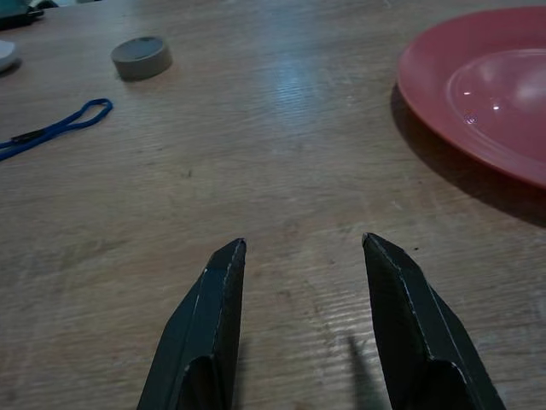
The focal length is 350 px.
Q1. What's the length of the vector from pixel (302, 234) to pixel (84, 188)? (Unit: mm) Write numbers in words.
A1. One hundred thirty-nine millimetres

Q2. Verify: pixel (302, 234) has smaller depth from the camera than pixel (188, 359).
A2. No

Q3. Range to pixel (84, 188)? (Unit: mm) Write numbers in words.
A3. Two hundred fourteen millimetres

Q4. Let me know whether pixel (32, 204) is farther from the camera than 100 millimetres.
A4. Yes

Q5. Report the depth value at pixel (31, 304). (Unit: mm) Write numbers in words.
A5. One hundred sixty-three millimetres

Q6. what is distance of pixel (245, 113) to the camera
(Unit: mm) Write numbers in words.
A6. Two hundred fifty millimetres

